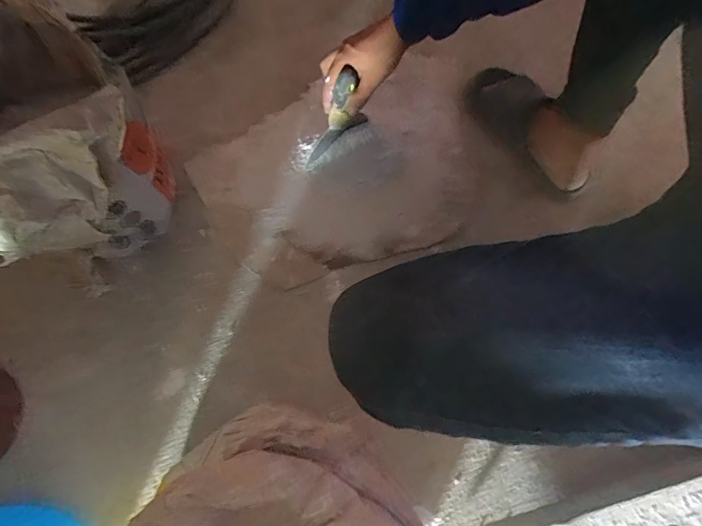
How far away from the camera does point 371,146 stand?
69.3cm

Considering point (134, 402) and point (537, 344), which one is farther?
point (134, 402)

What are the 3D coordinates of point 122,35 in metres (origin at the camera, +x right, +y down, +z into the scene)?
(-0.390, -0.389, 0.705)

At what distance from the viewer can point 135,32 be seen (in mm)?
710

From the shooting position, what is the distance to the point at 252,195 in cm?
73.3

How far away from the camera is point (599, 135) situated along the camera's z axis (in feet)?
2.029

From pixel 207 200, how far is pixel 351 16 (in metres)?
0.605

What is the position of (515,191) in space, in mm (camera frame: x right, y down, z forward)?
(293, -127, 744)

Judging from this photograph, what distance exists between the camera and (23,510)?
0.534 metres

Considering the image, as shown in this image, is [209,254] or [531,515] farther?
[209,254]

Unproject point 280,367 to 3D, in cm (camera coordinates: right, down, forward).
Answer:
(-10.6, 15.8, 62.6)

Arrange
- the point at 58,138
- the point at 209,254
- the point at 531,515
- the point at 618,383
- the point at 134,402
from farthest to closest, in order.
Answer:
the point at 209,254, the point at 134,402, the point at 531,515, the point at 58,138, the point at 618,383

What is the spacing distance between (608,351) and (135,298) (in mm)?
636

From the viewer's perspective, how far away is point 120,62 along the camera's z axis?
736mm

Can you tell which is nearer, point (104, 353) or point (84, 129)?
point (84, 129)

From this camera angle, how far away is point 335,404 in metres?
0.617

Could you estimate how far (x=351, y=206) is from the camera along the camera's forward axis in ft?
2.294

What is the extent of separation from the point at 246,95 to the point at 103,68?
1.291 ft

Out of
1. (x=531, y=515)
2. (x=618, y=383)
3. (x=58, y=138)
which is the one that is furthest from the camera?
(x=531, y=515)

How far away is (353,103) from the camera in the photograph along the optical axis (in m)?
0.579

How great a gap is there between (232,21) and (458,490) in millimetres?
940

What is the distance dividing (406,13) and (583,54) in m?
0.262

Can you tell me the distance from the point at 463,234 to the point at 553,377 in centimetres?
42.3
